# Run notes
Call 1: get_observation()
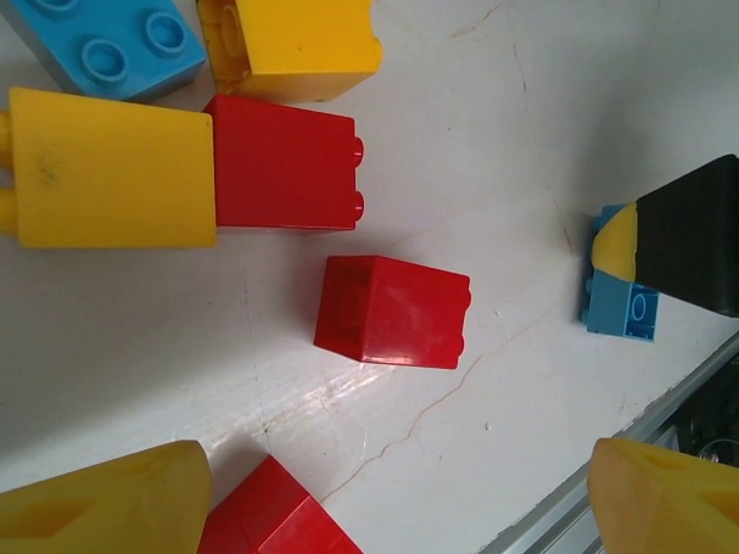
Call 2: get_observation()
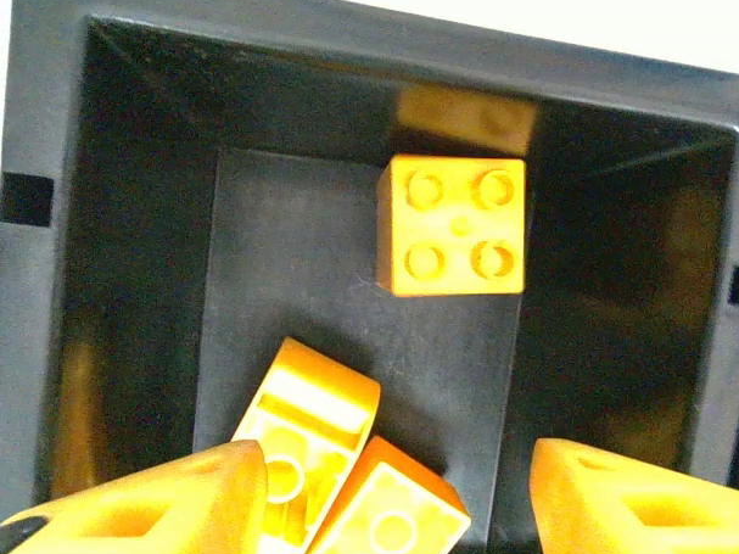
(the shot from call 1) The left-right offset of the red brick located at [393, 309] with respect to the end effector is 1 mm left.
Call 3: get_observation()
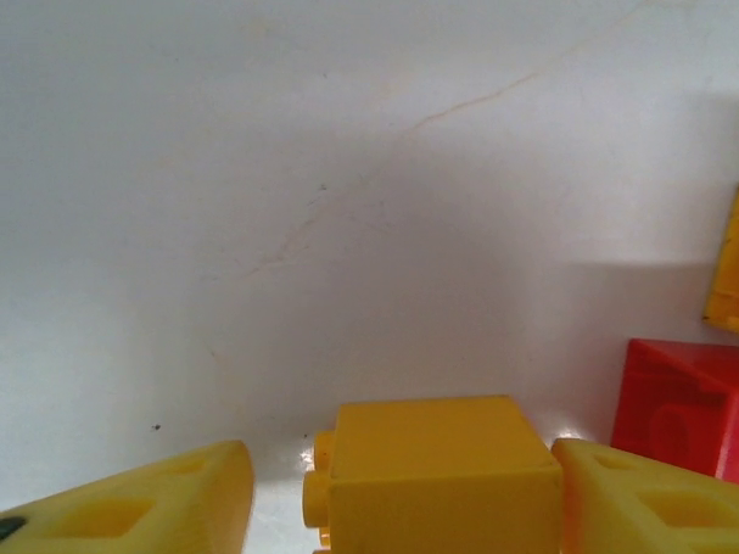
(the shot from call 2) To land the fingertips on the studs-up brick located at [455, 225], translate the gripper 13 mm right, 37 mm up and 36 mm forward.
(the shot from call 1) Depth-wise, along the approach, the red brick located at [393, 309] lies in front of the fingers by 58 mm.
